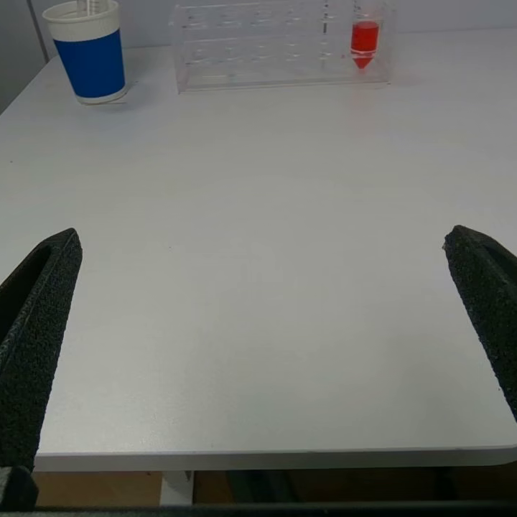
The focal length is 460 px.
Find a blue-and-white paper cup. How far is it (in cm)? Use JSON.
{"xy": [85, 34], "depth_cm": 47.7}
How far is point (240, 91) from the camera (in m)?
0.537
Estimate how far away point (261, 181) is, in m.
0.396
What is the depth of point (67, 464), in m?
0.230
